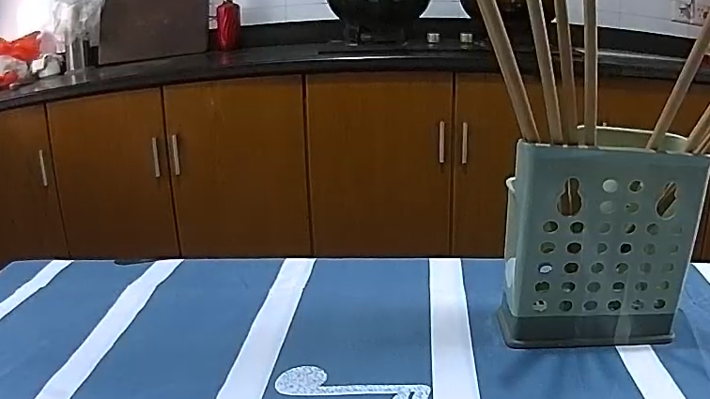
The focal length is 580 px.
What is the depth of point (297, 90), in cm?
135.9
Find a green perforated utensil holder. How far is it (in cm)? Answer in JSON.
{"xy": [604, 221], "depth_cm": 35.4}
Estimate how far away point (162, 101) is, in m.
1.327
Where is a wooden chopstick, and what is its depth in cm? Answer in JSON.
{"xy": [494, 38], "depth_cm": 28.9}
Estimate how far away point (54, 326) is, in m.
0.395
